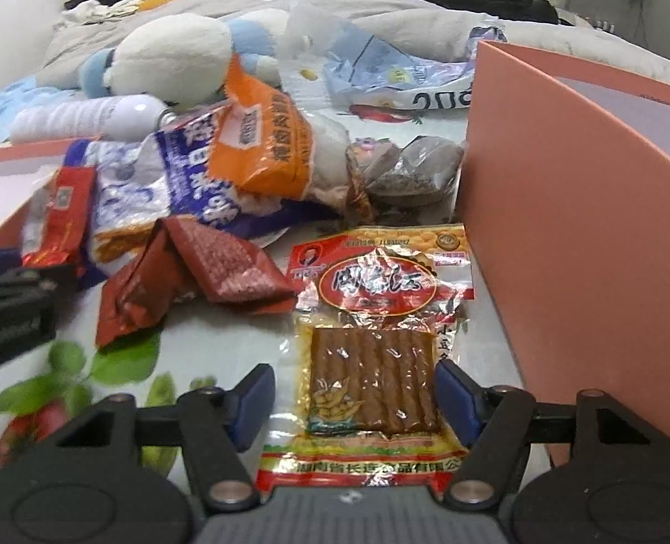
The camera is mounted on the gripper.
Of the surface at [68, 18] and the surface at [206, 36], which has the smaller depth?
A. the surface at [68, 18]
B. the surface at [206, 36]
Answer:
B
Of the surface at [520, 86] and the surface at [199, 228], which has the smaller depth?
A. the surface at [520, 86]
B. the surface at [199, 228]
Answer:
A
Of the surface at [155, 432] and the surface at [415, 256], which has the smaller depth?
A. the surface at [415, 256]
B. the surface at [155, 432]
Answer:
B
